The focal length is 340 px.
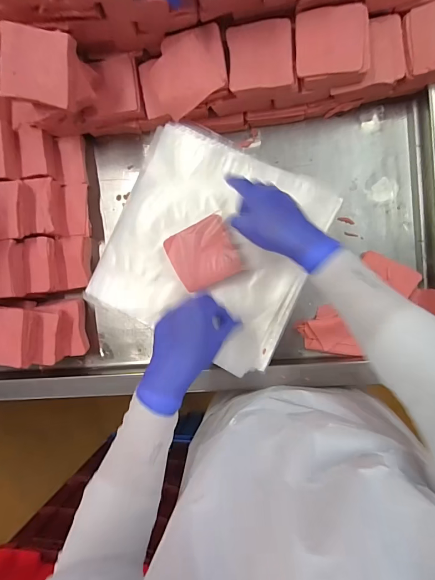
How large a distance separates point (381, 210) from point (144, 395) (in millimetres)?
451

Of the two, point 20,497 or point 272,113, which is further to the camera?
point 20,497

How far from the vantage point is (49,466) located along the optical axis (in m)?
1.775

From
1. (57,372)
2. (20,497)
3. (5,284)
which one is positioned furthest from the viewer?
(20,497)

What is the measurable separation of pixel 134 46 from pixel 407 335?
561mm

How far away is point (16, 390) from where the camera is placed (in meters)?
1.694

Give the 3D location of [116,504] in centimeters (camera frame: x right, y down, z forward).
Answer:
(-9.9, 21.2, 33.3)

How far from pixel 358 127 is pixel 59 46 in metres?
0.449

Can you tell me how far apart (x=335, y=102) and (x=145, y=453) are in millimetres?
552

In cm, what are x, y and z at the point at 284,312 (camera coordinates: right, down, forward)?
(9.8, 3.3, 49.3)

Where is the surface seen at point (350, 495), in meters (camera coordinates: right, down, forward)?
(0.084, 0.131, 0.213)

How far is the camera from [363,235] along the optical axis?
0.543m

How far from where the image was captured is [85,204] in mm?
584

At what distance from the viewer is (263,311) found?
1.624 feet

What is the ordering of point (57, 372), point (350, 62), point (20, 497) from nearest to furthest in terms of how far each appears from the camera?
1. point (350, 62)
2. point (57, 372)
3. point (20, 497)

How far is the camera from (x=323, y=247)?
0.371m

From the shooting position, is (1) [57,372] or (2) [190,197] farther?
(1) [57,372]

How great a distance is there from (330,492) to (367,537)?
0.034 m

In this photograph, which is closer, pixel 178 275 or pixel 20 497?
pixel 178 275

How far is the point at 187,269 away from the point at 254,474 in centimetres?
29.6

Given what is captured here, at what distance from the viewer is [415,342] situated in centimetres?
31.1

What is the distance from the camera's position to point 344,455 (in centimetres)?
25.7

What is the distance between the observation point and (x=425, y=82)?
0.481 metres
